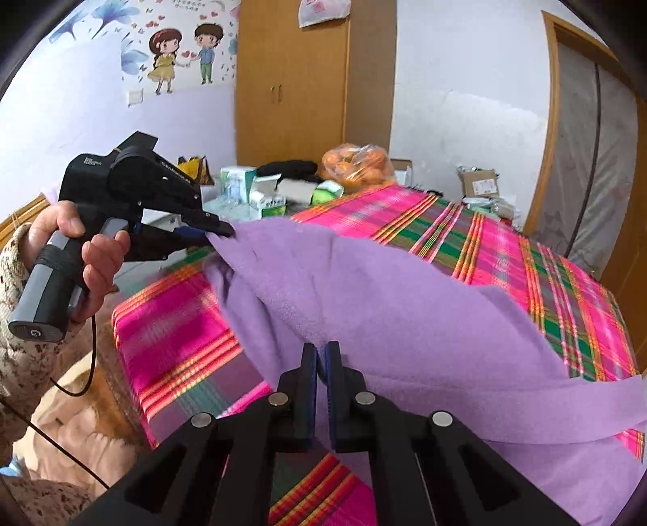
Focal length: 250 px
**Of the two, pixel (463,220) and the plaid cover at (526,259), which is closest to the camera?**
plaid cover at (526,259)

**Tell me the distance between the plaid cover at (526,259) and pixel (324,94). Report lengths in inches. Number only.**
41.3

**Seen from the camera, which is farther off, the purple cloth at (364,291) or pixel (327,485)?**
purple cloth at (364,291)

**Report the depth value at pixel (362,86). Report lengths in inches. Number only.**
35.7

